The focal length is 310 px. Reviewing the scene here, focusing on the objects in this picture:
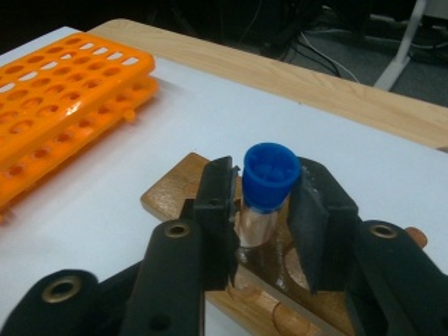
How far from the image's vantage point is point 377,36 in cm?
168.4

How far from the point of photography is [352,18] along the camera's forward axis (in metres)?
1.509

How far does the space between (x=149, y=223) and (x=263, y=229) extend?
0.153m

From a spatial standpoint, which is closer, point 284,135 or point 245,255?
point 245,255

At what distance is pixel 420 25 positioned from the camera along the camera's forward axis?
168.8cm

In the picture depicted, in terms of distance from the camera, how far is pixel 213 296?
0.173 m

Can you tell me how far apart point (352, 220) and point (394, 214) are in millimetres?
171

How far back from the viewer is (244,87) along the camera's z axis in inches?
13.10

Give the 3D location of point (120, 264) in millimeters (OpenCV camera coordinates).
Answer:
(-69, 65, 203)

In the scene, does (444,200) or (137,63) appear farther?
(137,63)

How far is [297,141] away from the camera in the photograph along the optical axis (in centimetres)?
27.0

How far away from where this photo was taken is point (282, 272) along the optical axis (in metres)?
0.106

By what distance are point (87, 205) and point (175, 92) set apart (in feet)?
0.508

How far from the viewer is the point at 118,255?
0.683 feet

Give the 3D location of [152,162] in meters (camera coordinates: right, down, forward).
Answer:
(-0.062, -0.004, 0.266)

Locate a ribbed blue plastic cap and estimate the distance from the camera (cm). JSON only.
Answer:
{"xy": [272, 173], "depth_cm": 8.0}

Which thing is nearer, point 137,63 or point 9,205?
point 9,205

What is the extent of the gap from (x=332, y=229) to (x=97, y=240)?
7.49 inches
